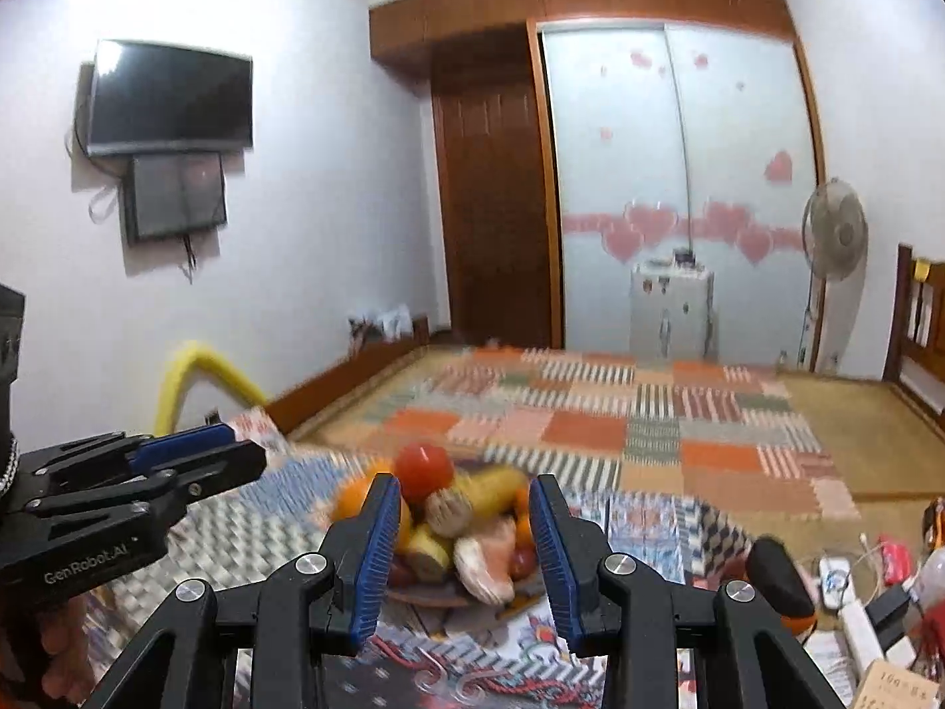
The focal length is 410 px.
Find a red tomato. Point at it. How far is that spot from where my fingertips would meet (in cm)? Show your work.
Where the fingertips would meet: pixel (464, 501), depth ≈ 12.9 cm
Red tomato: pixel (423, 469), depth ≈ 29.7 cm
Ahead = object depth - fingertip depth = 29.7 - 12.9 = 16.8 cm
Right of the fingertips ≈ -2.8 cm
Down from the fingertips ≈ 2.3 cm
Total distance = √(ahead² + right² + down²) = √(16.8² + (-2.8)² + 2.3²) = 17.2 cm
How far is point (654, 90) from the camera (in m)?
1.505
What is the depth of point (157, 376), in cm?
111.8
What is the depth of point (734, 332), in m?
1.782
